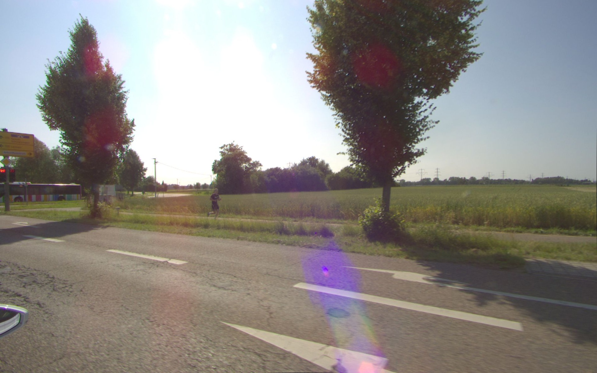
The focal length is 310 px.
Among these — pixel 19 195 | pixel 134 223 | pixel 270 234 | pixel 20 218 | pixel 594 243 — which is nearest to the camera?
pixel 594 243

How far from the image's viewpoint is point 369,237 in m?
9.83

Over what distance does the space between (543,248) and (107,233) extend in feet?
46.2

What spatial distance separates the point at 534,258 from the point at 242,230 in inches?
396

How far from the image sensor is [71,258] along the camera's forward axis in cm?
691

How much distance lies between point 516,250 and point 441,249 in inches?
70.6

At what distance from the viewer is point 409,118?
8997 mm

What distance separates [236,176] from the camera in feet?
192

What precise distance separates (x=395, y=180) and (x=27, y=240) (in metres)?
12.0

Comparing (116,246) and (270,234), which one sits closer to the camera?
(116,246)

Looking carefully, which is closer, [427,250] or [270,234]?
[427,250]

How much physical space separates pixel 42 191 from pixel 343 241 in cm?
5483

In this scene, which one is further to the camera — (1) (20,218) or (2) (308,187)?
(2) (308,187)

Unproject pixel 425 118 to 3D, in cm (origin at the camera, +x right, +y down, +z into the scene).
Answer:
(388, -216, 939)

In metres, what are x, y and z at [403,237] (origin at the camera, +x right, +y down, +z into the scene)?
(3.27, 1.35, 9.51)

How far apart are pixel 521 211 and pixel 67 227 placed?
19845 millimetres

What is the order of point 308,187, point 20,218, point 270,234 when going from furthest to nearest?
point 308,187 → point 20,218 → point 270,234

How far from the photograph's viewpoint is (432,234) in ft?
30.2

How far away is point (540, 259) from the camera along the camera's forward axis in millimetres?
7217

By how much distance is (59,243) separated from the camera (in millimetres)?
9218

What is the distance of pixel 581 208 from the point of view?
454 inches

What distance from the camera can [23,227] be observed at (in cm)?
1369

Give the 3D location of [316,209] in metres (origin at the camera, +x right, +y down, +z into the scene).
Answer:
(1.04, 0.96, 17.78)
